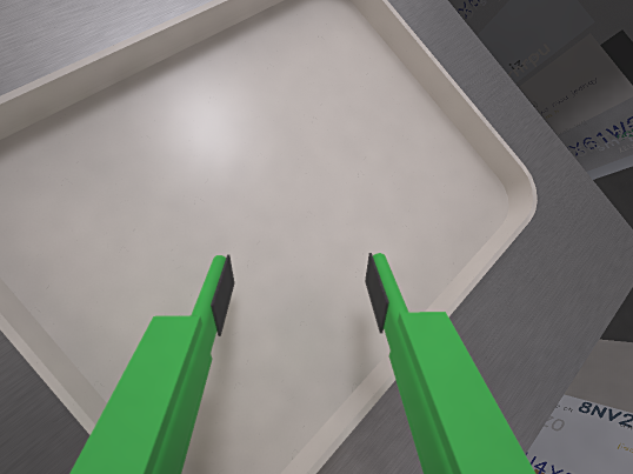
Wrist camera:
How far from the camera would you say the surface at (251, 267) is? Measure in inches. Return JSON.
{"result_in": 7.2}

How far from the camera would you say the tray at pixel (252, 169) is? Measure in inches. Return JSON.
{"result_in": 7.7}

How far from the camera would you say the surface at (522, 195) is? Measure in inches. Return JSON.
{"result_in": 9.4}

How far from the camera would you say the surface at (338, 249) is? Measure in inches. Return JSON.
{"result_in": 7.9}

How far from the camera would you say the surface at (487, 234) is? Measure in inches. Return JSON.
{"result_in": 9.4}

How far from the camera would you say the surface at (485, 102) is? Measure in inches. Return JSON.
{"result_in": 10.7}

